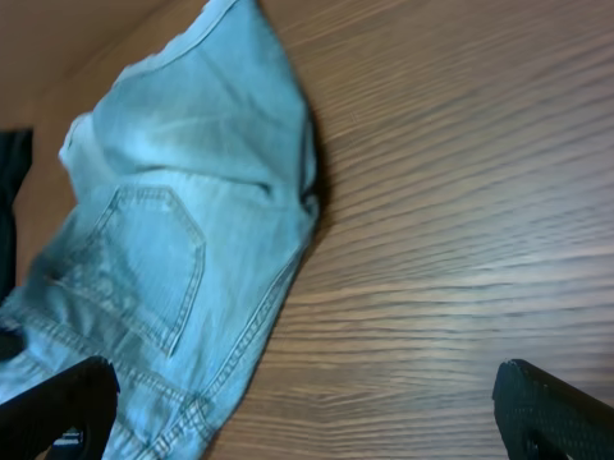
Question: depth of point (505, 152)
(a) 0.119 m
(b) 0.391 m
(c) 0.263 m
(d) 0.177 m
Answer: (c) 0.263 m

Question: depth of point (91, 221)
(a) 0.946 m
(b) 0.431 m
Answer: (b) 0.431 m

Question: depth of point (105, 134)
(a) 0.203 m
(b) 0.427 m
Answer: (b) 0.427 m

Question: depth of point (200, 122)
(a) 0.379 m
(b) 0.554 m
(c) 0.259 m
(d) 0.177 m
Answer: (a) 0.379 m

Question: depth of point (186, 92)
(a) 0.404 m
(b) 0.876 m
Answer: (a) 0.404 m

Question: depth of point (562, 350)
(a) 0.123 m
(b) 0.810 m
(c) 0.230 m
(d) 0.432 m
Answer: (c) 0.230 m

